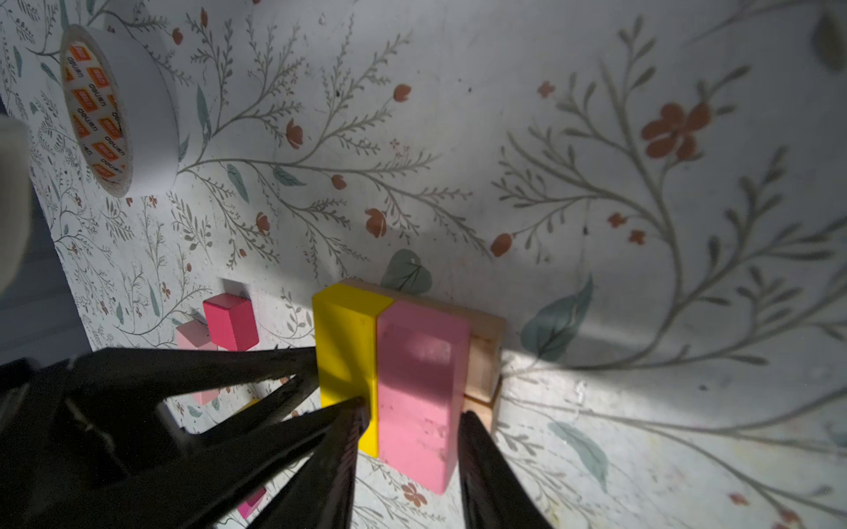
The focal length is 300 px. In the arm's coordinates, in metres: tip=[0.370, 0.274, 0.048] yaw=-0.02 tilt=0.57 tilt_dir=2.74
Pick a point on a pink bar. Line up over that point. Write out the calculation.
Pink bar: pixel (419, 366)
Going straight down, the gripper lands at: (416, 411)
Error right in the image ≈ 0.002 m
Error up in the image ≈ 0.017 m
Image right, in the arm's axes = (cos(yaw), sin(yaw)) = (cos(-0.02), sin(-0.02)) = (1.000, -0.020)
Image up, in the arm's axes = (-sin(yaw), cos(yaw)) = (0.020, 1.000)
Move = error right * image right + error up * image up = 0.002 * (1.000, -0.020) + 0.017 * (0.020, 1.000) = (0.002, 0.017) m
Target = tip + move = (0.370, 0.274) + (0.002, 0.017) = (0.372, 0.291) m
Length of the move = sqrt(0.002^2 + 0.017^2) = 0.017 m
Lined up already (within 0.02 m)? 0.017 < 0.02, so yes
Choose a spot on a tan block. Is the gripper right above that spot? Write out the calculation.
Tan block: pixel (483, 357)
Going straight down, the gripper lands at: (416, 411)
Error right in the image ≈ 0.018 m
Error up in the image ≈ 0.016 m
Image right, in the arm's axes = (cos(yaw), sin(yaw)) = (cos(-0.02), sin(-0.02)) = (1.000, -0.020)
Image up, in the arm's axes = (-sin(yaw), cos(yaw)) = (0.020, 1.000)
Move = error right * image right + error up * image up = 0.018 * (1.000, -0.020) + 0.016 * (0.020, 1.000) = (0.018, 0.016) m
Target = tip + move = (0.370, 0.274) + (0.018, 0.016) = (0.388, 0.290) m
Length of the move = sqrt(0.018^2 + 0.016^2) = 0.024 m
Lined up (within 0.02 m)? 0.024 >= 0.02, so no
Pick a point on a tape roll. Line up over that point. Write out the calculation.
Tape roll: pixel (124, 105)
Going straight down, the gripper lands at: (416, 411)
Error right in the image ≈ -0.182 m
Error up in the image ≈ 0.106 m
Image right, in the arm's axes = (cos(yaw), sin(yaw)) = (cos(-0.02), sin(-0.02)) = (1.000, -0.020)
Image up, in the arm's axes = (-sin(yaw), cos(yaw)) = (0.020, 1.000)
Move = error right * image right + error up * image up = -0.182 * (1.000, -0.020) + 0.106 * (0.020, 1.000) = (-0.180, 0.110) m
Target = tip + move = (0.370, 0.274) + (-0.180, 0.110) = (0.190, 0.384) m
Length of the move = sqrt((-0.180)^2 + 0.110^2) = 0.211 m
Lined up already (within 0.02 m)? 0.211 >= 0.02, so no
